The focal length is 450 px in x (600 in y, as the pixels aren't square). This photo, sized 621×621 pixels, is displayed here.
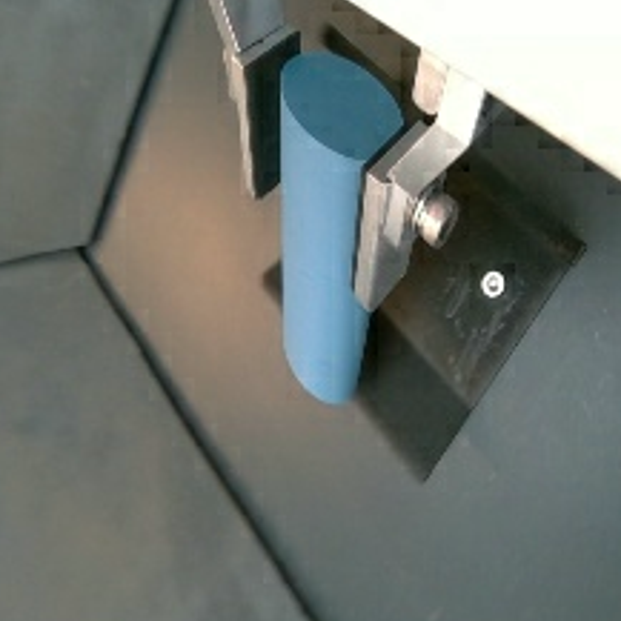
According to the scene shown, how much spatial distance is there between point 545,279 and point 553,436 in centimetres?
5.9

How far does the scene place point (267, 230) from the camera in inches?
11.60

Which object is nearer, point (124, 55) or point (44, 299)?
point (124, 55)

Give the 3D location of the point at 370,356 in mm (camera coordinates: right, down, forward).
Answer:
(32, 18, 239)

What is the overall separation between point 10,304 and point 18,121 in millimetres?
113

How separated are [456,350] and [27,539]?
0.293 m

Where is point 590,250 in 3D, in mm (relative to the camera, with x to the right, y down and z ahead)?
(130, -21, 208)

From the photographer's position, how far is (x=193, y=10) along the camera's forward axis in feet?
1.032

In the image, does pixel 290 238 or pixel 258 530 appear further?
pixel 258 530

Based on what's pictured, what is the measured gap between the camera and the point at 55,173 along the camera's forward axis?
353mm

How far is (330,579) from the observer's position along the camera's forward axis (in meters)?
0.286

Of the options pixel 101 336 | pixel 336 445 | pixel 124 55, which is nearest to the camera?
pixel 336 445

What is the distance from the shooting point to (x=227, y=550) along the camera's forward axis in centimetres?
29.8

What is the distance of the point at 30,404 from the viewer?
33.2cm

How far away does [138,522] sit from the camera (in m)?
0.303

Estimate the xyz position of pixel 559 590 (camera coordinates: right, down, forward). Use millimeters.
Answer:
(123, 104, 222)

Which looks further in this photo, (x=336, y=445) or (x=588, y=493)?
(x=336, y=445)

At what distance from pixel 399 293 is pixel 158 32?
22.9 cm

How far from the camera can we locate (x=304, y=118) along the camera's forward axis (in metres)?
0.116

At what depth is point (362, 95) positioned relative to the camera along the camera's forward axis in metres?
0.124

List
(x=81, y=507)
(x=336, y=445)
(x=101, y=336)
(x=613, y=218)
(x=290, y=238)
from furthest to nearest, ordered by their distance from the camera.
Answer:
(x=101, y=336) > (x=81, y=507) > (x=336, y=445) > (x=613, y=218) > (x=290, y=238)

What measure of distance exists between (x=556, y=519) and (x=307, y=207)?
185 millimetres

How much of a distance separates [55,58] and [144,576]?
11.15 inches
